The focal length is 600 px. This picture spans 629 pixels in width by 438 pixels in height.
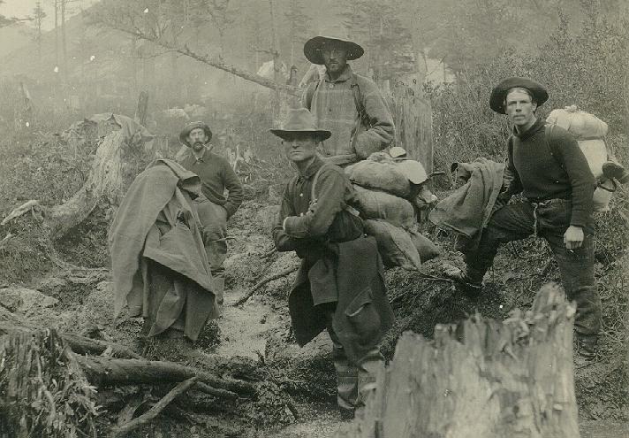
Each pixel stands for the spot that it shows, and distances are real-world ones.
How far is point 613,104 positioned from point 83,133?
32.0 feet

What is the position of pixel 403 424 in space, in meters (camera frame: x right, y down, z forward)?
(0.30, 0.69, 2.02)

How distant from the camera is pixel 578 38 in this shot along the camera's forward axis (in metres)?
10.0

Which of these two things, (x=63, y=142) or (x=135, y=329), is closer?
(x=135, y=329)

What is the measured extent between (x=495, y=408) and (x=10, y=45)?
54488mm

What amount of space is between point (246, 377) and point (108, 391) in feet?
4.39

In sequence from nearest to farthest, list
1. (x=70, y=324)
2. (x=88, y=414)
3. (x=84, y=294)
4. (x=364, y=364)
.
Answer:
1. (x=88, y=414)
2. (x=364, y=364)
3. (x=70, y=324)
4. (x=84, y=294)

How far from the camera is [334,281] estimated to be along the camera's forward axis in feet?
14.5

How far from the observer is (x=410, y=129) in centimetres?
795

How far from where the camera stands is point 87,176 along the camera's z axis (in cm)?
1108

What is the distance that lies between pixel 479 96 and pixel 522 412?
8869 mm

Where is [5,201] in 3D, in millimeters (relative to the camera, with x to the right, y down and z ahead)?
(-4969, -284, 9648)

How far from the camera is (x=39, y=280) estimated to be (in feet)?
26.8

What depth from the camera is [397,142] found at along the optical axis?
795cm

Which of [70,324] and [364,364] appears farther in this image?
[70,324]

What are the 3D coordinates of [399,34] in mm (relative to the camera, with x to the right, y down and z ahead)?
(3928, -8508, 27625)

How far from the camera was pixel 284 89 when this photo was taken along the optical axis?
1806 cm

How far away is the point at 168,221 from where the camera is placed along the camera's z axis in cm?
510

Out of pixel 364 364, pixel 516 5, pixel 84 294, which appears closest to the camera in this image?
pixel 364 364

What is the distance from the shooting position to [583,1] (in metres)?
11.3

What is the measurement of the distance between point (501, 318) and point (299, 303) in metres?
1.97

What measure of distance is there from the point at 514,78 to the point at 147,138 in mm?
7618

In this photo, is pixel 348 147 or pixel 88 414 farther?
pixel 348 147
